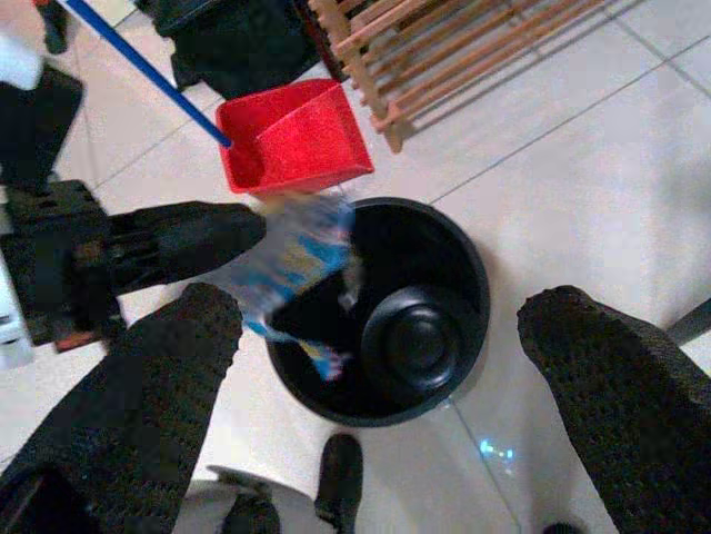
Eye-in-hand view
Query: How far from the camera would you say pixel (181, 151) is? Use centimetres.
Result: 105.6
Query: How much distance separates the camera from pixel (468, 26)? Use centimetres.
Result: 81.2
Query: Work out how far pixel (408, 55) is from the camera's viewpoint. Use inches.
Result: 32.5
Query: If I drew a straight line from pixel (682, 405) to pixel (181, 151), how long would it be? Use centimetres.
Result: 112.3
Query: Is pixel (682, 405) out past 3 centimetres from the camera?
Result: Yes.
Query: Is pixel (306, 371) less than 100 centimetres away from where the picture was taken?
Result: Yes.
